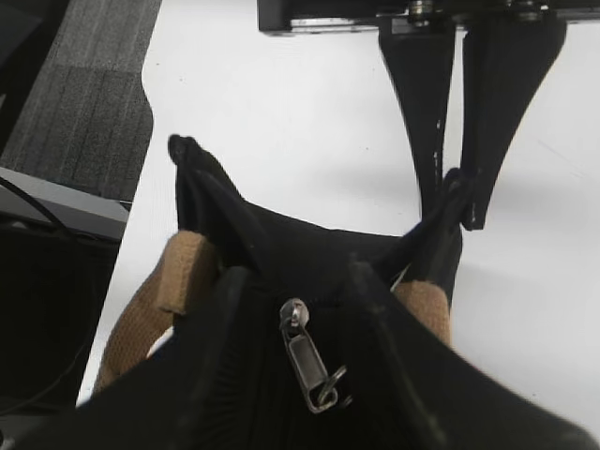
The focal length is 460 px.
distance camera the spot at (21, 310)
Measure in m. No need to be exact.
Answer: 0.62 m
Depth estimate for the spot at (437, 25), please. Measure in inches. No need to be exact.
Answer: 5 in
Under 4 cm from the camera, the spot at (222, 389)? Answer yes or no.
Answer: no
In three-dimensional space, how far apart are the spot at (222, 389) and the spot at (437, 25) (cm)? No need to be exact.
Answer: 11 cm
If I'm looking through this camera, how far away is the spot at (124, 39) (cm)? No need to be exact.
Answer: 134 cm
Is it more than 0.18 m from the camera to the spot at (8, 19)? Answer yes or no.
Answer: yes
